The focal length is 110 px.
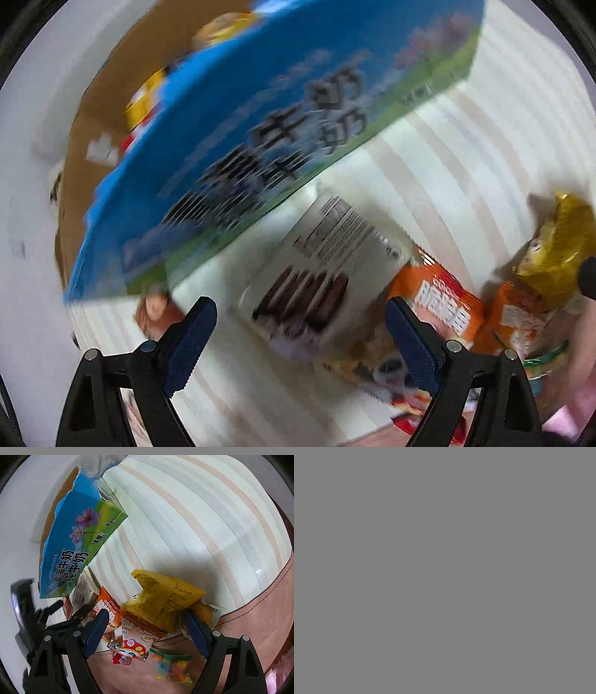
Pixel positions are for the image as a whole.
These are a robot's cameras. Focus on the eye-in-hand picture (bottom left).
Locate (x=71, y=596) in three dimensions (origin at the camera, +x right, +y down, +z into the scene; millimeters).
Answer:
(-233, 54, 297)

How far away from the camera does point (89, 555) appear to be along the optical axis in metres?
0.215

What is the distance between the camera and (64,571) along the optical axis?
21.0 centimetres

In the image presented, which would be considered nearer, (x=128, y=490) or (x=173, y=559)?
(x=173, y=559)

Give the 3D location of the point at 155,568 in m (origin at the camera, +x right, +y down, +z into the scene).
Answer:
(0.013, -0.013, 0.150)

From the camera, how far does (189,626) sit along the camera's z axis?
9.5cm

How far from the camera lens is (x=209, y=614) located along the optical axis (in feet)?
0.356

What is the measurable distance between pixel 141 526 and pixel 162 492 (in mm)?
64

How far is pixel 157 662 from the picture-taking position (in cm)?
16.1

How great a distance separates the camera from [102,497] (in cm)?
12.4

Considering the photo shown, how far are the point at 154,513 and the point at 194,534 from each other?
0.215 ft

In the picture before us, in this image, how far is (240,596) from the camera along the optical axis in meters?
0.092

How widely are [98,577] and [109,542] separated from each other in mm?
74

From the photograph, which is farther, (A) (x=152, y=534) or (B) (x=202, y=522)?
(A) (x=152, y=534)

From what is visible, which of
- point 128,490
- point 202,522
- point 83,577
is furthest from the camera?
point 83,577

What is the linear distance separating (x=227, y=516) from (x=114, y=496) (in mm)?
209

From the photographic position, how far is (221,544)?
0.100 meters

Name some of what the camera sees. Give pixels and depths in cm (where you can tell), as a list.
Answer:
- orange mushroom-print bag (138, 637): 15.3 cm
- pink sheet (248, 629)
- box (73, 543): 16.3 cm
- colourful candy bag (172, 666): 13.5 cm
- yellow bag (165, 598)
- cream striped blanket (202, 528): 11.0 cm
